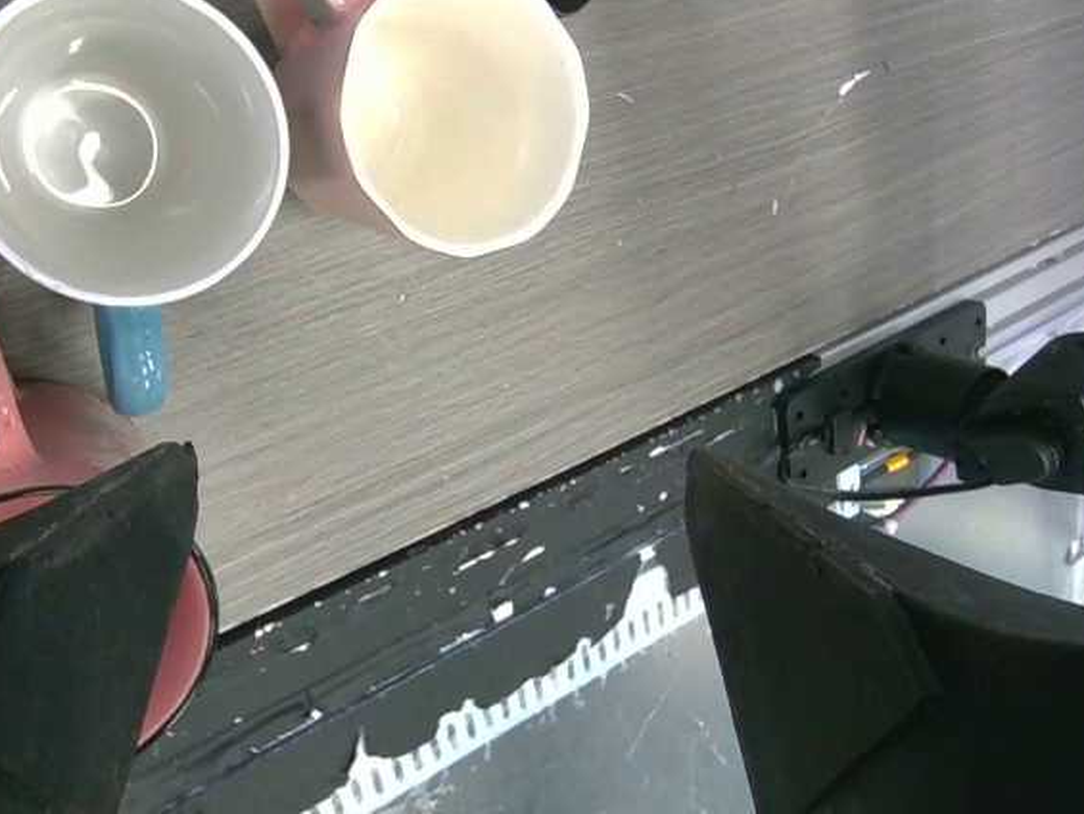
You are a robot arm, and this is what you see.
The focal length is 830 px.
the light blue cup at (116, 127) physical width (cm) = 8.1
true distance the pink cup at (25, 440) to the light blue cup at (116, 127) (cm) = 13.6
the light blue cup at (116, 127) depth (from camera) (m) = 0.296
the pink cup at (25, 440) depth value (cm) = 20.8
